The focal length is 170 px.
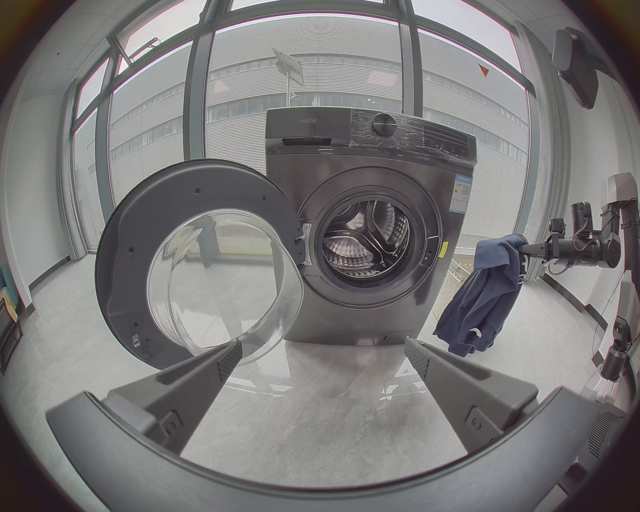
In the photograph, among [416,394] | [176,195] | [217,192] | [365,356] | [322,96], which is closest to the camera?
[176,195]

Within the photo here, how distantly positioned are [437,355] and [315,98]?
52.63 inches

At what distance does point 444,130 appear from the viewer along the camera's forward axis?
0.33 m

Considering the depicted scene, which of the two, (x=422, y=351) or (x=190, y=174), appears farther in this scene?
(x=190, y=174)

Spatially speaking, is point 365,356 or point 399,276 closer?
point 399,276

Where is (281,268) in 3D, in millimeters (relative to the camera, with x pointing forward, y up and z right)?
(352, -26, -77)

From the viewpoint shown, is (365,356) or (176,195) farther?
(365,356)

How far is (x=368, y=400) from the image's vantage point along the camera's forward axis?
18.91 inches

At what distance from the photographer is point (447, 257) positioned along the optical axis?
0.48 meters

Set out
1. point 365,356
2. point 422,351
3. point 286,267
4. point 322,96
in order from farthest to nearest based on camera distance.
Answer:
point 322,96 > point 365,356 > point 286,267 > point 422,351

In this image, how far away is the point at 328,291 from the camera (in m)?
0.57

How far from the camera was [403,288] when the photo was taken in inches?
21.48

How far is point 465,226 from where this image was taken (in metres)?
1.22

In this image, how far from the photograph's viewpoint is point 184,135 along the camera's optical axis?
2.763 ft

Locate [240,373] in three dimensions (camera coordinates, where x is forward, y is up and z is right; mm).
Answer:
(552, -453, -302)

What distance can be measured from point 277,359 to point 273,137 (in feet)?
2.48

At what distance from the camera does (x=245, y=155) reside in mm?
1066

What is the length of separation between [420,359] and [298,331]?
64.4 cm

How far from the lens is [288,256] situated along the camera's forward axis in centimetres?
33.9

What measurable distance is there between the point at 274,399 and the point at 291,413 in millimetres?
77

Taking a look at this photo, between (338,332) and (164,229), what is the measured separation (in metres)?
0.64

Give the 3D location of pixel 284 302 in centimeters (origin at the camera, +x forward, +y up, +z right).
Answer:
(36.3, -10.1, -7.5)

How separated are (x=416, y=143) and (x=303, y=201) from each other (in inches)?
12.80
